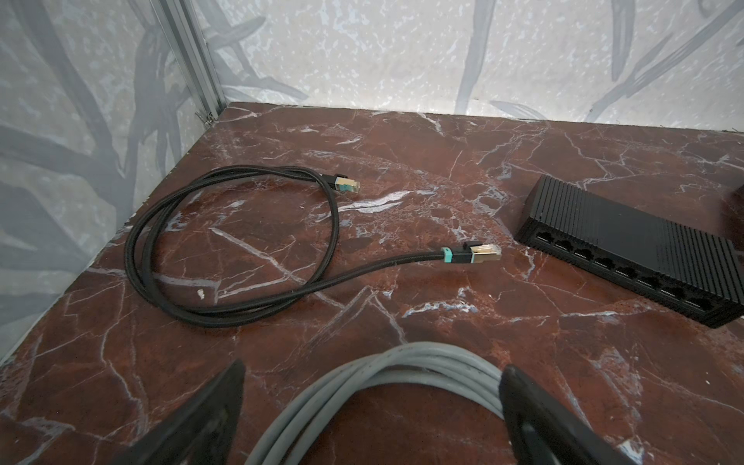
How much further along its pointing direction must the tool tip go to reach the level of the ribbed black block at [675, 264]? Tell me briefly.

Estimated 3.8in.

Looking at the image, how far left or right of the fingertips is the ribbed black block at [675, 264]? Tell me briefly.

Looks like 8.8in right.

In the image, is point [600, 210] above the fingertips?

Yes.

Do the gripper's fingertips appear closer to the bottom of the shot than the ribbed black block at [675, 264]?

Yes.

